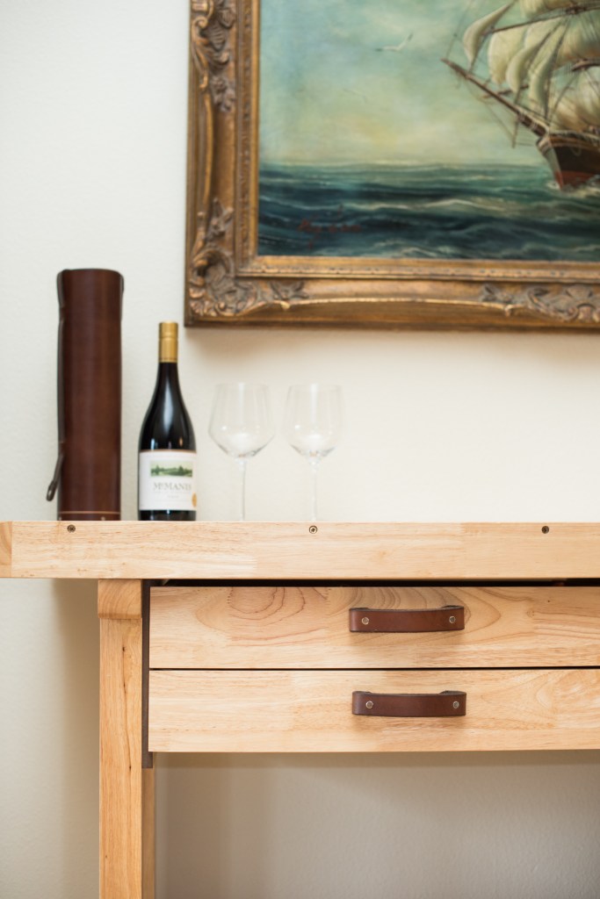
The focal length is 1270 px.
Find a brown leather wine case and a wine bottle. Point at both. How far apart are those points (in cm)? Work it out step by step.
Brown leather wine case: at (88, 395), depth ≈ 195.3 cm
Wine bottle: at (166, 444), depth ≈ 204.4 cm
Difference across the image ≈ 13.4 cm
Depth difference = 204.4 - 195.3 = 9.1 cm
Total distance = sqrt(difference across the image^2 + depth difference^2) = sqrt(13.4^2 + 9.1^2) = 16.2 cm
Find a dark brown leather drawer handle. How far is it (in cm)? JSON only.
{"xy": [406, 621], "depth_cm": 170.7}
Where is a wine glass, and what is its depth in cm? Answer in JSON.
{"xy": [314, 425], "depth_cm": 185.6}
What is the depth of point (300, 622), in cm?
171.6
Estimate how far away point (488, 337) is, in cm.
220.5
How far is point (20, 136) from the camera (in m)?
2.163
